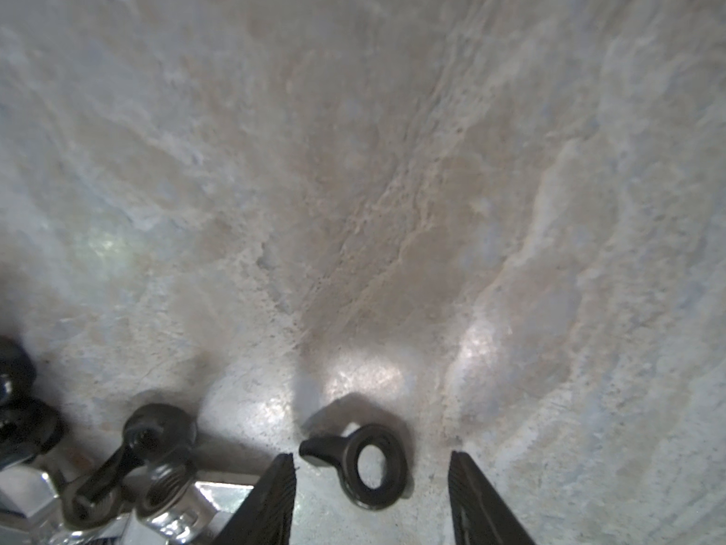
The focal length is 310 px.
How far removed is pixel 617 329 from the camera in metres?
0.081

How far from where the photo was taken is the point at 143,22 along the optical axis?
0.064 m

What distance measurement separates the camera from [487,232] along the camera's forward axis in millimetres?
74

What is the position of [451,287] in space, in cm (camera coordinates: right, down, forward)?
(2.3, 0.4, 8.0)

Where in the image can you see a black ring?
(375, 467)

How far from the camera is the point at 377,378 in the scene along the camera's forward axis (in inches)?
3.59

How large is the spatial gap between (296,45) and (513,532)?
0.100 m

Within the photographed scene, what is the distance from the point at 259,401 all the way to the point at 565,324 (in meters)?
0.091

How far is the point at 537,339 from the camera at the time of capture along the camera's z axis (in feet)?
0.275

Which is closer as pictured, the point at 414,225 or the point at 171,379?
the point at 414,225

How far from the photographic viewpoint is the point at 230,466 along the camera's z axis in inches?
4.23

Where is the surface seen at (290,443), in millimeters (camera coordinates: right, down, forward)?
(-24, 53, 102)

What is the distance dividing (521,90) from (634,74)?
0.021m

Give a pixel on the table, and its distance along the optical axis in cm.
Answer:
(375, 185), 7.2 cm

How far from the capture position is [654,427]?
9.2cm

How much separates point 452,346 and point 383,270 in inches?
1.13

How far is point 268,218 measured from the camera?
0.250 ft

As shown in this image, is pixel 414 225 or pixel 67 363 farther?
pixel 67 363

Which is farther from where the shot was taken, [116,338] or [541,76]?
[116,338]
